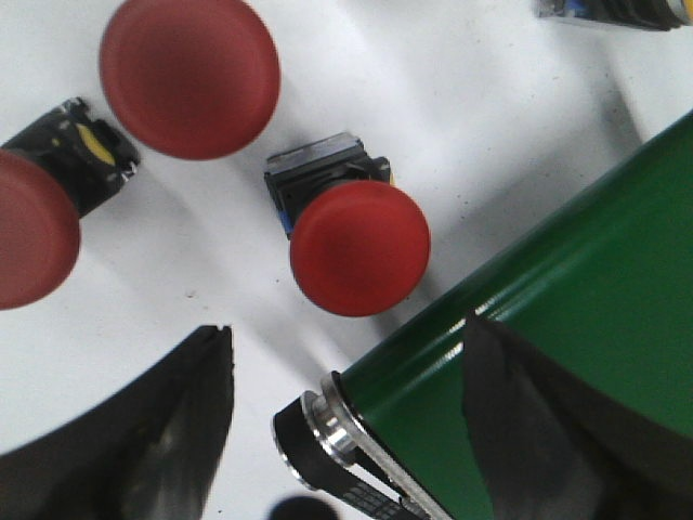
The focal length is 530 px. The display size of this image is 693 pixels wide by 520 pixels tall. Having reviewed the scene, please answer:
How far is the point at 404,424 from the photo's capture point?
0.169m

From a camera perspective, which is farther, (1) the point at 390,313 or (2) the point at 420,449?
(1) the point at 390,313

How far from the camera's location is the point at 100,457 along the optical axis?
0.221ft

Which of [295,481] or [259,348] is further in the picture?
[295,481]

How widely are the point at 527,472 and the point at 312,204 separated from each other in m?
0.078

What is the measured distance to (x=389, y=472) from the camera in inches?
6.85

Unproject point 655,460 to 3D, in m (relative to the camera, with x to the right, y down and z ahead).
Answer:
(0.038, 0.028, 0.066)

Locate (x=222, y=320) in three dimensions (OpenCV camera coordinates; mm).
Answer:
(-52, 35, 221)

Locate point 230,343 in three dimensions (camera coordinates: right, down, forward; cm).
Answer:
(-2.5, 2.3, 11.6)

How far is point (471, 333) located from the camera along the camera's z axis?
11.8 centimetres

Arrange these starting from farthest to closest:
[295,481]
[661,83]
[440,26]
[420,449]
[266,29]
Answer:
[295,481]
[661,83]
[440,26]
[420,449]
[266,29]

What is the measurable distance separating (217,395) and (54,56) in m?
0.134

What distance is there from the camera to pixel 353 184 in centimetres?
13.6

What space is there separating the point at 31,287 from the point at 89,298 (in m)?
0.088

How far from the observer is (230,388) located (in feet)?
0.375

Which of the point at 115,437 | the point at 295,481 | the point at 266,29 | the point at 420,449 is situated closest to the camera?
the point at 115,437

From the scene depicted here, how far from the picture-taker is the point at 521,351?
3.91 inches

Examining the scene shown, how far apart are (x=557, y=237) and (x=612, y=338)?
0.041 metres

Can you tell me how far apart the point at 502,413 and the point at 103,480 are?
0.068 metres

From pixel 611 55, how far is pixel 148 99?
187mm

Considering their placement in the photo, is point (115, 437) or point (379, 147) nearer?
point (115, 437)

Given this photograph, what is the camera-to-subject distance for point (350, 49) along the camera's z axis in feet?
0.640

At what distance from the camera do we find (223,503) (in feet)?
0.835
